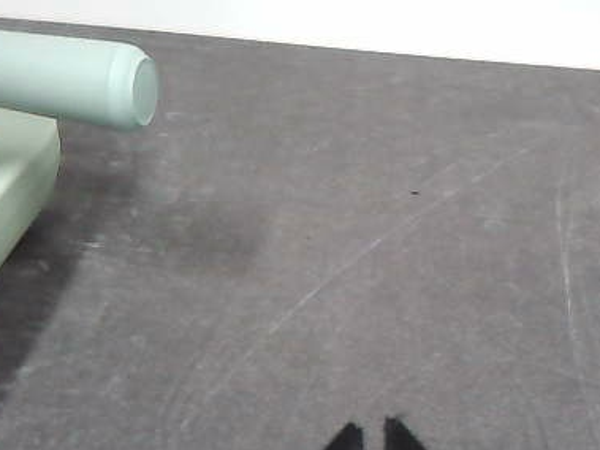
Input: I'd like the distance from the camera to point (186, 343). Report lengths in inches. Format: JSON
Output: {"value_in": 12.4}
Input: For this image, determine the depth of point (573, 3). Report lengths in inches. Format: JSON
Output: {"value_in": 25.8}
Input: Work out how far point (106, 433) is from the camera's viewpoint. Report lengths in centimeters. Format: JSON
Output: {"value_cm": 26.9}
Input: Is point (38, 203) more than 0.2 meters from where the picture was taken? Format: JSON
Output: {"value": true}
